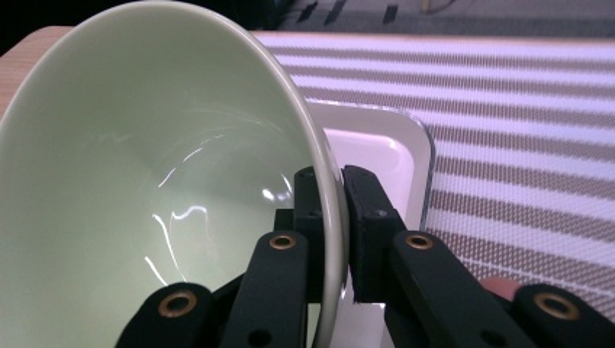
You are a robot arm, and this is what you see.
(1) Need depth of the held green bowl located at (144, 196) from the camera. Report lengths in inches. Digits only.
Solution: 6.9
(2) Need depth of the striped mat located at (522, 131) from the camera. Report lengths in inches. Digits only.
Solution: 7.0
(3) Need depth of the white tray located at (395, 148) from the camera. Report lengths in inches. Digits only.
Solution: 7.2
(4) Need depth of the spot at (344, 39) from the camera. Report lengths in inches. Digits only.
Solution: 10.0
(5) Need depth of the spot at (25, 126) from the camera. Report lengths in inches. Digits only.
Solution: 5.2
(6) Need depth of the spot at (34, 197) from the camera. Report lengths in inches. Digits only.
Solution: 5.6
